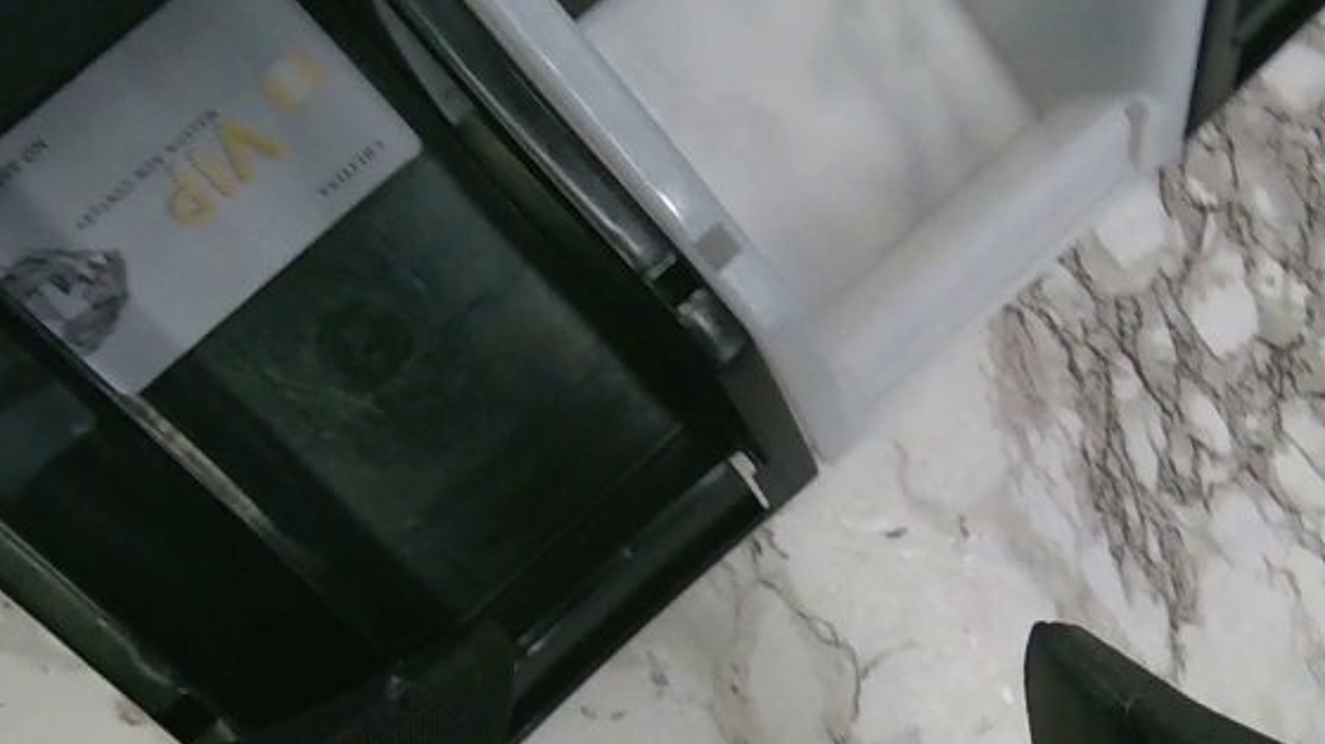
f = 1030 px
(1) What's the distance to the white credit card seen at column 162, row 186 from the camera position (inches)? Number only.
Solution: 9.0
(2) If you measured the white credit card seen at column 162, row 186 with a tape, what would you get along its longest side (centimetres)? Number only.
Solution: 8.9
